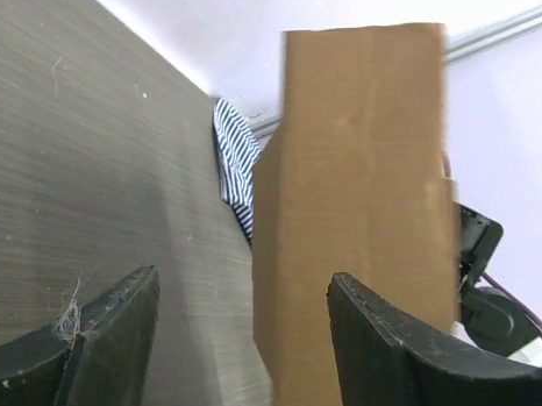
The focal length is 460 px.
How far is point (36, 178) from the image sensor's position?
1.330ft

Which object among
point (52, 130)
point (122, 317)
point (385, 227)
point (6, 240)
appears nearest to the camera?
point (122, 317)

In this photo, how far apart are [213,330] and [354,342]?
1.727 feet

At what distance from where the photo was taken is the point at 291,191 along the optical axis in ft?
0.533

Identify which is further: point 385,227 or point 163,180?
point 163,180

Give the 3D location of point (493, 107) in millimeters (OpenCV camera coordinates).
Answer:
(427, -183, 901)

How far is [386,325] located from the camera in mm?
96

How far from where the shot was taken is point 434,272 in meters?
0.156

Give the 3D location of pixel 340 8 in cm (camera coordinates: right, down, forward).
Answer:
(11.5, -32.4, 77.6)

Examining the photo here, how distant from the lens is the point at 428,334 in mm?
92

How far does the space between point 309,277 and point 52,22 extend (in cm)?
48.3

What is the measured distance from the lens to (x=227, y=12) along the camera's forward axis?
2.360 ft

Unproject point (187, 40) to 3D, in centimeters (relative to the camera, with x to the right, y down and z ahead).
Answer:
(-13.7, -26.8, 75.2)

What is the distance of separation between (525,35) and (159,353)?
0.893 m

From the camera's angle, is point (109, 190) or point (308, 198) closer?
point (308, 198)

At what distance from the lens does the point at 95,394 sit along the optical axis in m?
0.086

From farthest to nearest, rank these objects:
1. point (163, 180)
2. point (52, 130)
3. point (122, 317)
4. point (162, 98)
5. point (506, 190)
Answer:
point (506, 190) > point (162, 98) > point (163, 180) > point (52, 130) > point (122, 317)

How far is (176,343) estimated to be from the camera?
0.521 m

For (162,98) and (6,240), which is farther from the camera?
(162,98)

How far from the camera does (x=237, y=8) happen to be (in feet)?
2.355

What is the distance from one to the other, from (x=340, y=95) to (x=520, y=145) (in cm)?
82.9

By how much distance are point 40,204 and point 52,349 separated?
1.198 ft

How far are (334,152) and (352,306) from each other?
0.218 ft
